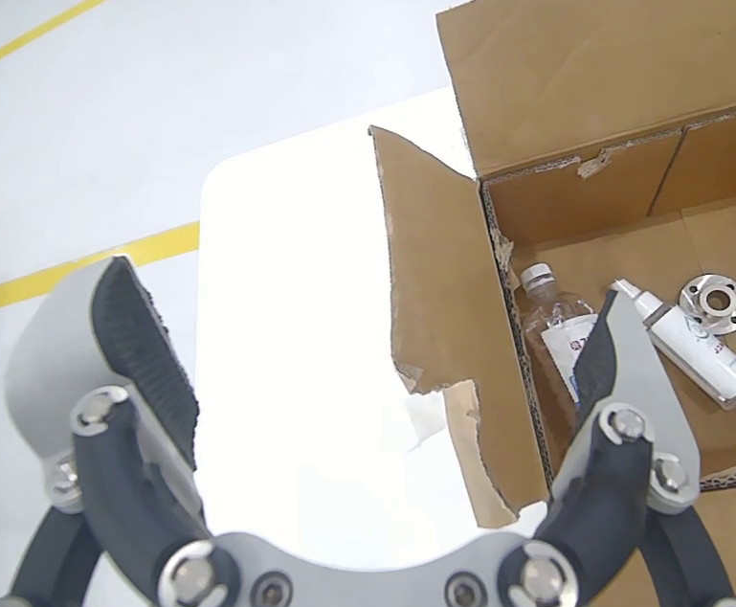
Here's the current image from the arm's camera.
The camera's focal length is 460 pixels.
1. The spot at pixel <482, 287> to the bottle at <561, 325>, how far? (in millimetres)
About 132 mm
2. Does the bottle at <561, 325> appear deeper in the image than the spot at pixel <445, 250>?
Yes
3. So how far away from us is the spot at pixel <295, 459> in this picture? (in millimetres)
About 519 mm
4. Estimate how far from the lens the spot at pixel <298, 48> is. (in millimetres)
About 1531 mm
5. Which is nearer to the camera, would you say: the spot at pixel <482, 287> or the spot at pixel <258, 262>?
The spot at pixel <482, 287>
